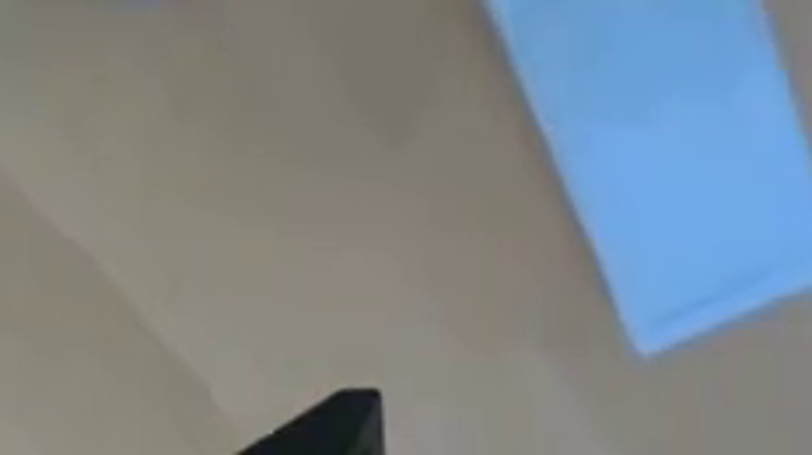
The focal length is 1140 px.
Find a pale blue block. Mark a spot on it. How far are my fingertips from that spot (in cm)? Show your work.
Where the fingertips would meet: at (656, 439), depth ≈ 10.9 cm
Pale blue block: at (628, 8), depth ≈ 15.2 cm
Ahead = object depth - fingertip depth = 15.2 - 10.9 = 4.3 cm
Right of the fingertips ≈ 0.0 cm
Down from the fingertips ≈ -5.0 cm
Distance = √(ahead² + right² + down²) = √(4.3² + 0.0² + (-5.0)²) = 6.6 cm
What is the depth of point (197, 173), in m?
0.165
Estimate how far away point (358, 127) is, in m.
0.167
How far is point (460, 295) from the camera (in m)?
0.180
